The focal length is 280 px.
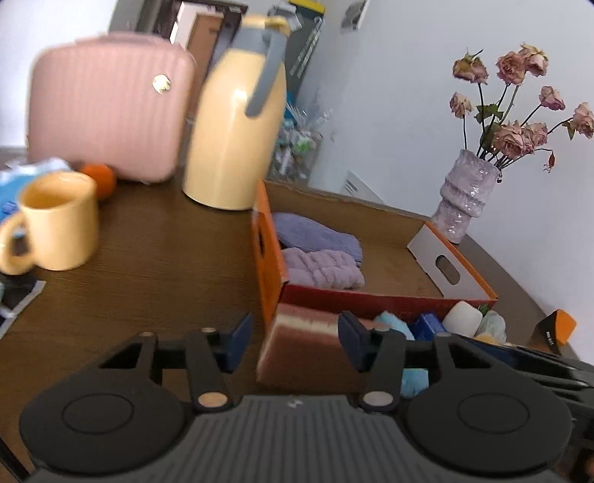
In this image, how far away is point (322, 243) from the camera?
0.377m

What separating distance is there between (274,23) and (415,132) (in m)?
1.045

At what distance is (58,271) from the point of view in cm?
22.4

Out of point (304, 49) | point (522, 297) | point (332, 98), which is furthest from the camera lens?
point (304, 49)

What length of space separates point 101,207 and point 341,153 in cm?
163.1

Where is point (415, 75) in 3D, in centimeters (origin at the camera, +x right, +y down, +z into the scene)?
(58.9, -83.1, 115.0)

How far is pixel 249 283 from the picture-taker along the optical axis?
1.050ft

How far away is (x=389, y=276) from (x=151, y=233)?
1.150 feet

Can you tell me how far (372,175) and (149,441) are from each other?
151.4cm

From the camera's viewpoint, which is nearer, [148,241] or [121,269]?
[121,269]

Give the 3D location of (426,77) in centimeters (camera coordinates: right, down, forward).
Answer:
(61.0, -77.8, 107.5)

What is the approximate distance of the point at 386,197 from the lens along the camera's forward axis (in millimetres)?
1317

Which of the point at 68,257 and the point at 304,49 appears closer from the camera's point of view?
the point at 68,257

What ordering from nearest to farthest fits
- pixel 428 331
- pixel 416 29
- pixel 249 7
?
pixel 428 331 → pixel 416 29 → pixel 249 7

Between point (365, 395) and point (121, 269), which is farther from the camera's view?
point (121, 269)

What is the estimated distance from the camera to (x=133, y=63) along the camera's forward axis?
11.95 inches

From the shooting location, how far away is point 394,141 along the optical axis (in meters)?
1.298

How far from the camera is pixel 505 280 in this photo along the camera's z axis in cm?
60.7

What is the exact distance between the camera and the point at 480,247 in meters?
0.763

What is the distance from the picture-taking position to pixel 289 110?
225.5 centimetres

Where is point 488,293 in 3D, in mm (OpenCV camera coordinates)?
(283, 75, 346)

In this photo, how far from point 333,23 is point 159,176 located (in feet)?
8.605

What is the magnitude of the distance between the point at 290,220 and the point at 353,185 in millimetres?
1278
